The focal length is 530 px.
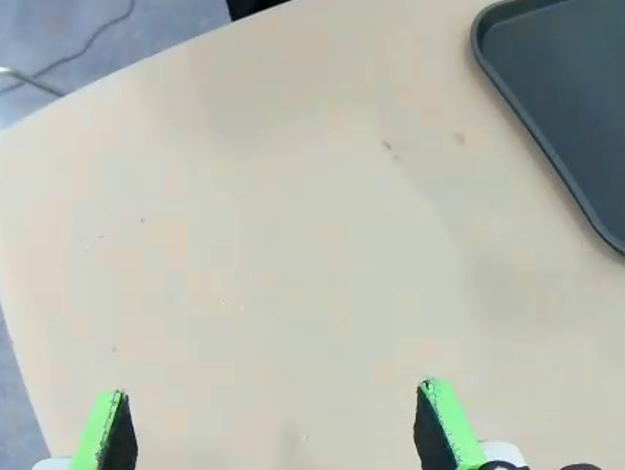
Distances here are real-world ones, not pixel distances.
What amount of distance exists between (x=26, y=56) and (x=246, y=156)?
1560 mm

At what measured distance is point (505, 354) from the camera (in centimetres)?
34.6

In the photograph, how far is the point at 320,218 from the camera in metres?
0.38

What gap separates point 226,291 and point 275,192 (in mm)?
82

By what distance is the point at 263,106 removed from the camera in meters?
0.42

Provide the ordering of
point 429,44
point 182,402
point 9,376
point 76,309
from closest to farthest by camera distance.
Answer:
point 182,402 → point 76,309 → point 429,44 → point 9,376

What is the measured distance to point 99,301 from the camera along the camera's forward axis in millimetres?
365

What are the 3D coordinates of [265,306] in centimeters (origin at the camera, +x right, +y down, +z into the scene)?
(-3.3, 4.9, 36.2)

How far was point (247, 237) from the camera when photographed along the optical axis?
0.38 meters

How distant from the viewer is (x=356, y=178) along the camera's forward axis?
39.3 cm

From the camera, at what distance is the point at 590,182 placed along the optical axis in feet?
1.26

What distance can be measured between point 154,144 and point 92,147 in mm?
56

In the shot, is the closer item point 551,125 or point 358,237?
point 358,237

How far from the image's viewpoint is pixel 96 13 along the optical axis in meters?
1.59

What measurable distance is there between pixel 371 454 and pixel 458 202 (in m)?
0.19

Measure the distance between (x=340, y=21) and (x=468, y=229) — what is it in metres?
0.22

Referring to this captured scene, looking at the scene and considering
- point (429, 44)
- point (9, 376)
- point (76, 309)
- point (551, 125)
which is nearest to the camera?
point (76, 309)

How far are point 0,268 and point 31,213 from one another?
0.171 feet

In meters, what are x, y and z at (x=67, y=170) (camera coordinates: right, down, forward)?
(-0.202, -0.055, 0.403)

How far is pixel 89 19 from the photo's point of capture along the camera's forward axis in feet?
5.20

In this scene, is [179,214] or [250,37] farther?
[250,37]

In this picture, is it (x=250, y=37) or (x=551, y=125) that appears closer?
(x=551, y=125)

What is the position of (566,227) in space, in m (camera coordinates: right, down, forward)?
(0.197, -0.007, 0.377)
